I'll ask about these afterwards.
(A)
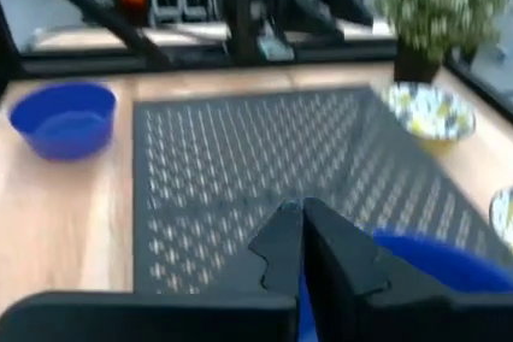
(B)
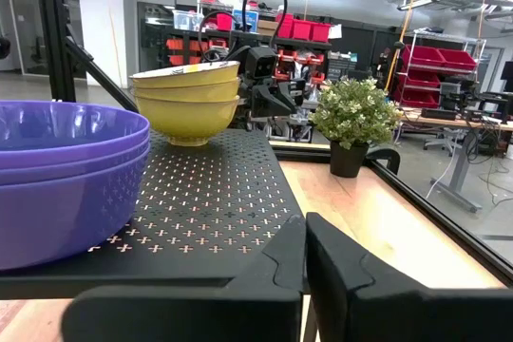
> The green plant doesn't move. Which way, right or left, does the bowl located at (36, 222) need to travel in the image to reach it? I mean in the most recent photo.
right
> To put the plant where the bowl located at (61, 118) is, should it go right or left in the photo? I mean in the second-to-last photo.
left
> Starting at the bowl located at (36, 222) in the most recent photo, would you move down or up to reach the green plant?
up
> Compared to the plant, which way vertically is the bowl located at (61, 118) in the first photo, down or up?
down
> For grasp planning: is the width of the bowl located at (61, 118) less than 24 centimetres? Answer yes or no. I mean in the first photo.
yes
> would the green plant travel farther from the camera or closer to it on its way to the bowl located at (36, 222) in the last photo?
closer
